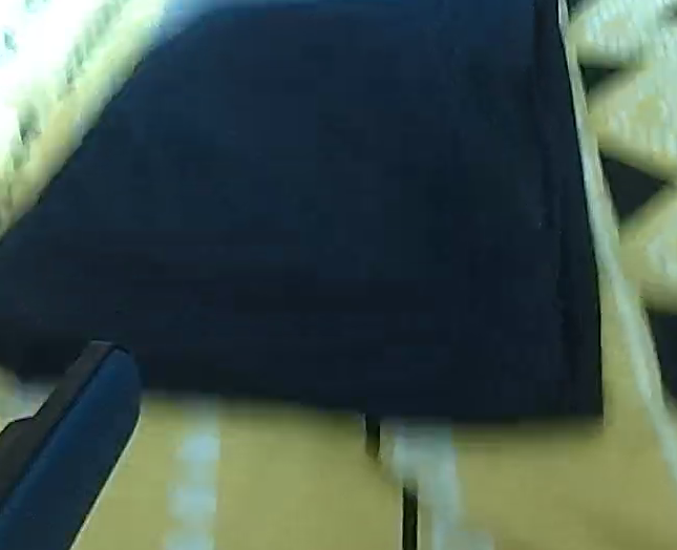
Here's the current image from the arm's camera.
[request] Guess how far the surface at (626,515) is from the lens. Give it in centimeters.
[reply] 16.3
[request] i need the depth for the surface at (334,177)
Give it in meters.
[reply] 0.243
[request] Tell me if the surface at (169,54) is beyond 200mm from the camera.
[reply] Yes.
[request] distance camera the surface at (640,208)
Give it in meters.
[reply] 0.221
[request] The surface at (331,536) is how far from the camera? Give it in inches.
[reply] 7.3
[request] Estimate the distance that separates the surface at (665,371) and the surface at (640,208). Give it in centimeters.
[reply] 6.8
